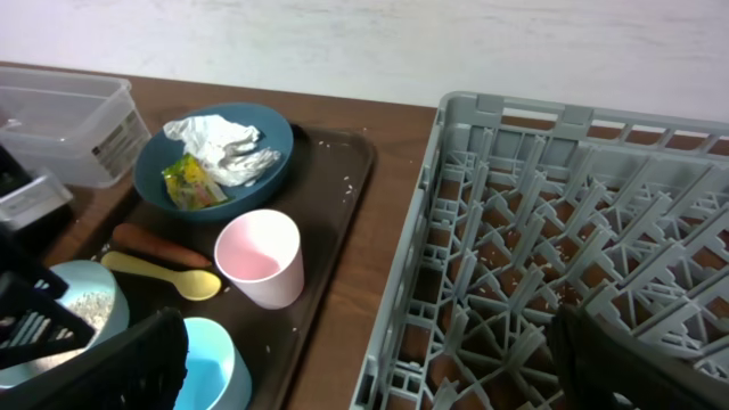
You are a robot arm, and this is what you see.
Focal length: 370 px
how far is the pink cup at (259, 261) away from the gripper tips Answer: 0.299 meters
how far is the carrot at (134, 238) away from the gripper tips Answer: 0.411 meters
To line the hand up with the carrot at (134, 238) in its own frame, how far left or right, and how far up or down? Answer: left 0.259 meters and down 0.139 meters
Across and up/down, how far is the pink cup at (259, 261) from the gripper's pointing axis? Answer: left 0.105 meters and down 0.138 meters
